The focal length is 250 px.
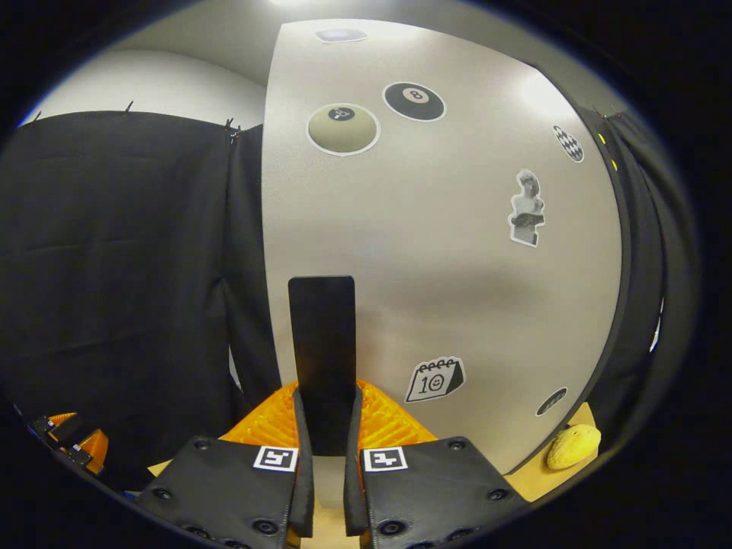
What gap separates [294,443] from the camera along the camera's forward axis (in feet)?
0.231

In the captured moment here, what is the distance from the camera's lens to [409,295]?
141 millimetres

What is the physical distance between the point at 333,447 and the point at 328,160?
20.6 centimetres

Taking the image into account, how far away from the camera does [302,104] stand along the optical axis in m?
0.138

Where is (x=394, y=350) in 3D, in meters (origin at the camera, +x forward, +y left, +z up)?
(0.143, -0.019, -0.053)

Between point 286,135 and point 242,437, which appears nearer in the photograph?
point 242,437

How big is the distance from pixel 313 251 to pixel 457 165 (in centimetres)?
11.2

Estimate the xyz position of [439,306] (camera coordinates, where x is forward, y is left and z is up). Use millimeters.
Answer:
(141, -45, -22)

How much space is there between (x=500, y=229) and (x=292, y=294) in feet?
0.427

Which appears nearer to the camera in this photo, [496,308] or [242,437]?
[242,437]

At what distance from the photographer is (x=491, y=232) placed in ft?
0.448

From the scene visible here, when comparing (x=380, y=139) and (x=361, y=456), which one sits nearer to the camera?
(x=361, y=456)

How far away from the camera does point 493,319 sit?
13.9 cm

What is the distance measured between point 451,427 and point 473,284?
0.407 feet

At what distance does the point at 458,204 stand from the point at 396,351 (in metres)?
0.109

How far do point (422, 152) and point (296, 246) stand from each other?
0.349 feet

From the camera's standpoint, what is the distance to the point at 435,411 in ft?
0.472

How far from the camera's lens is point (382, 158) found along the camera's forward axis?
13.7cm

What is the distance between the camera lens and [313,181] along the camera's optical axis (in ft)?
0.462

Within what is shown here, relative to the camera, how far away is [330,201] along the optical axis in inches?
5.55

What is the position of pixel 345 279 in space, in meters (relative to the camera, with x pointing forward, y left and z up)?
(0.110, 0.009, -0.003)
